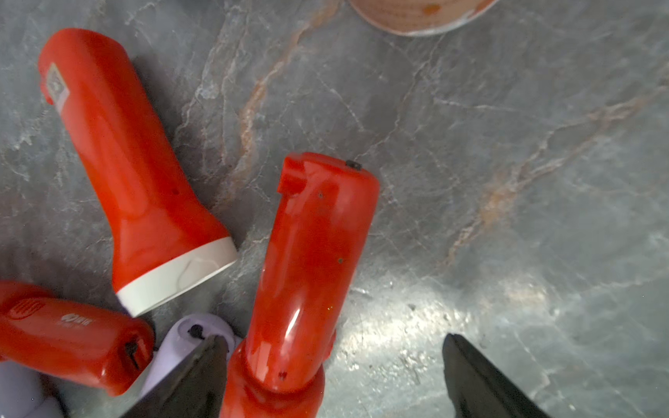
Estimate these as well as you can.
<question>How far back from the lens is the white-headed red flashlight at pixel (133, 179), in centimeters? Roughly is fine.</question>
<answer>11</answer>
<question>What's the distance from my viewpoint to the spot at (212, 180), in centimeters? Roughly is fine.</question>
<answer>14</answer>
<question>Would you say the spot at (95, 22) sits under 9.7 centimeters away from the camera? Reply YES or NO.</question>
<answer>NO</answer>
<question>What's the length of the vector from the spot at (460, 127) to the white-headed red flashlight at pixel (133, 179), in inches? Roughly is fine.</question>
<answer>5</answer>
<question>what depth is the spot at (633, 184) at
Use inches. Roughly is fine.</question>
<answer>4</answer>
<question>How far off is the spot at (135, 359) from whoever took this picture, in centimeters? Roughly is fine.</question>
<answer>16</answer>
